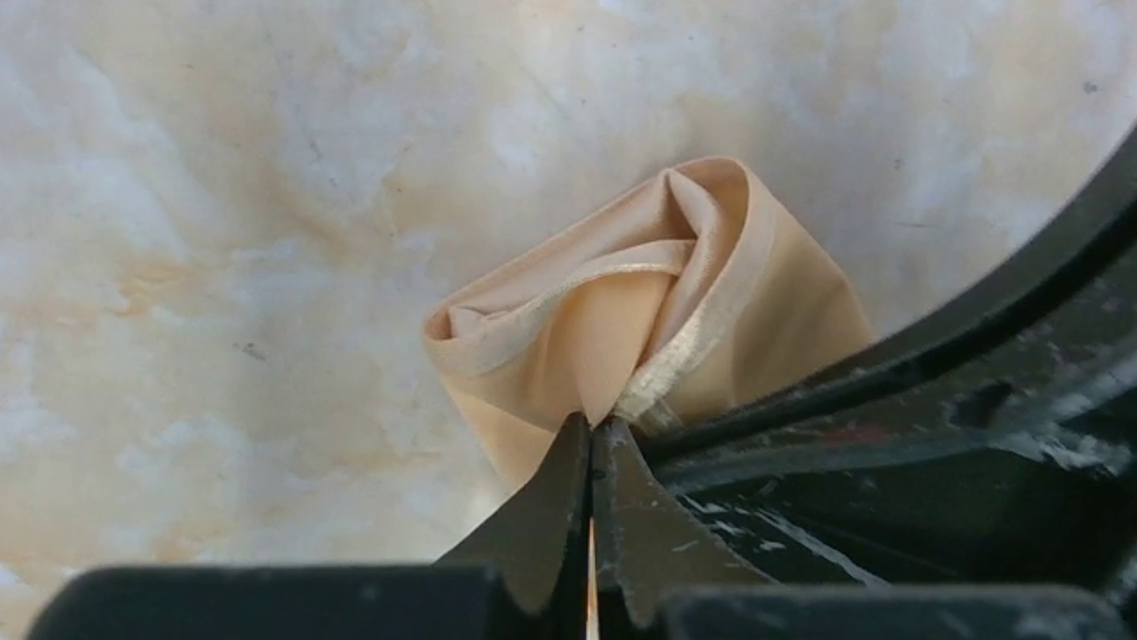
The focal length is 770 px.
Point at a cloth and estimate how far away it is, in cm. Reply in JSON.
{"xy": [679, 304], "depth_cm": 14.4}
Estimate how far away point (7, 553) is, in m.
0.15
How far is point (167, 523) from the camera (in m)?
0.16
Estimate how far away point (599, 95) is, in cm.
17.5
